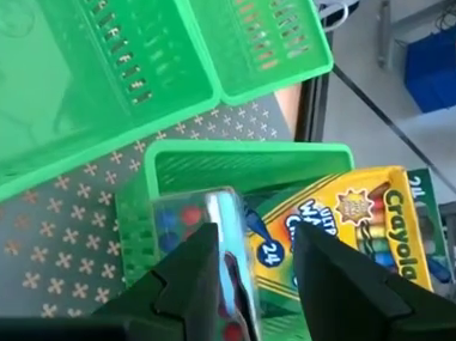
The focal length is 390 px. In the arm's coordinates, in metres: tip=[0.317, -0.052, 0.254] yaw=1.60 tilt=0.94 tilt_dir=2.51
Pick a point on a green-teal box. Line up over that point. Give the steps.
Green-teal box: at (190, 214)
Spot straight below the gripper: (94, 265)
Gap right in the picture: about 0.001 m
Gap up in the picture: about 0.012 m
Picture right, in the arm's axes = (cos(yaw), sin(yaw)) = (cos(1.60), sin(1.60)) = (-0.029, 1.000)
Picture up, in the arm's axes = (-sin(yaw), cos(yaw)) = (-1.000, -0.029)
Move = gap right * picture right + gap up * picture up = 0.001 * (-0.029, 1.000) + 0.012 * (-1.000, -0.029) = (-0.012, 0.001) m
New position = tip + move = (0.317, -0.052) + (-0.012, 0.001) = (0.305, -0.051) m
Distance to move = sqrt((-0.012)^2 + 0.001^2) = 0.012 m
Lined up before the move (within 0.02 m)? 0.012 < 0.02, so yes
